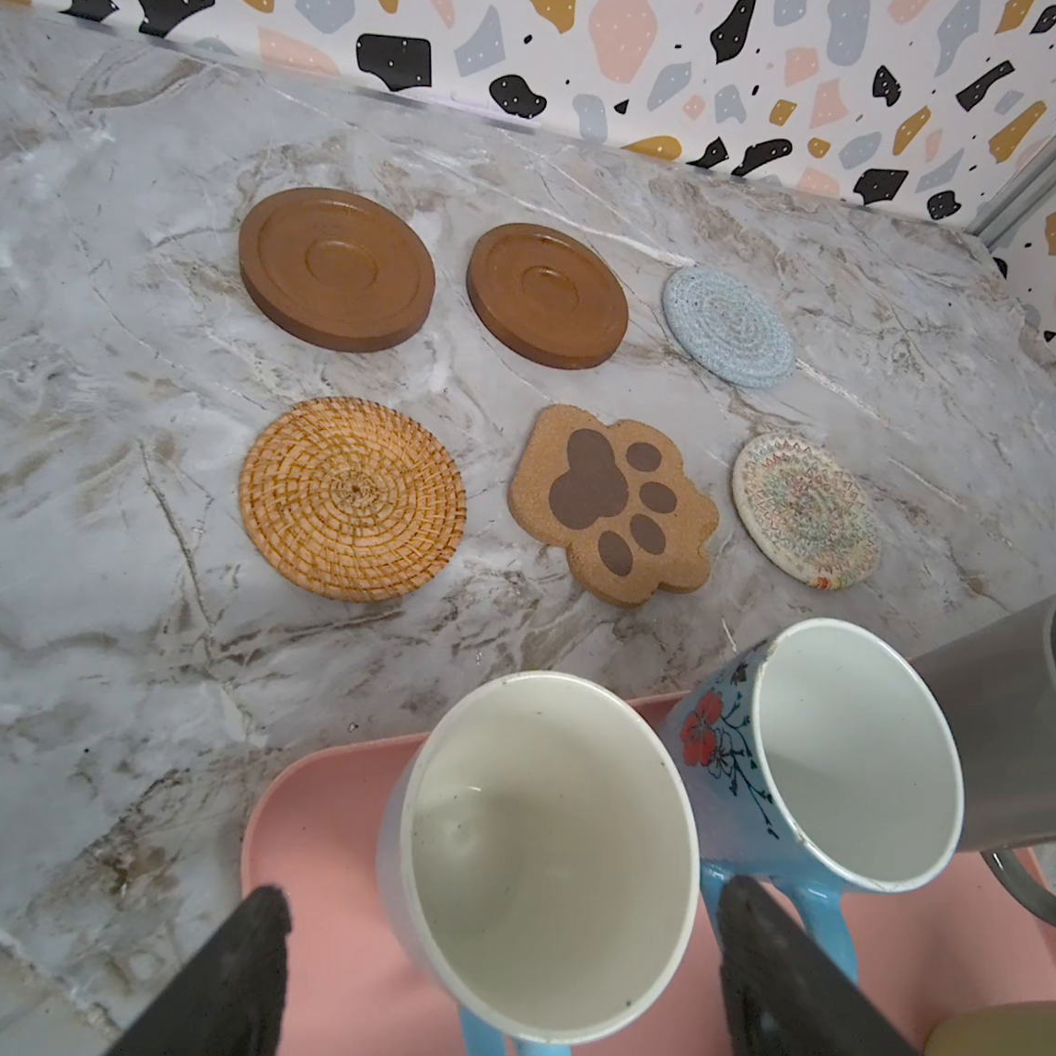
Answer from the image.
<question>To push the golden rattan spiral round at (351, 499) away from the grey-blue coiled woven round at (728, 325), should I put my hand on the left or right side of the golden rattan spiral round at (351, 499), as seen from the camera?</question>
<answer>Right.</answer>
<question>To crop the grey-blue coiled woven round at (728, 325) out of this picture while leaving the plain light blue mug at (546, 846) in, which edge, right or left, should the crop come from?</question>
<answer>Right.</answer>
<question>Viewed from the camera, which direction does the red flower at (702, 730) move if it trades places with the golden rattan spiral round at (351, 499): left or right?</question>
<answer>Left.</answer>
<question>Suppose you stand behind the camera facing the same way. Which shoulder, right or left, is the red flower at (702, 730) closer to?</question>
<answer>Right.</answer>
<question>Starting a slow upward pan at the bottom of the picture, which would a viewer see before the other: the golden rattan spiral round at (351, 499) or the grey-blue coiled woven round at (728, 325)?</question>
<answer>The golden rattan spiral round.</answer>
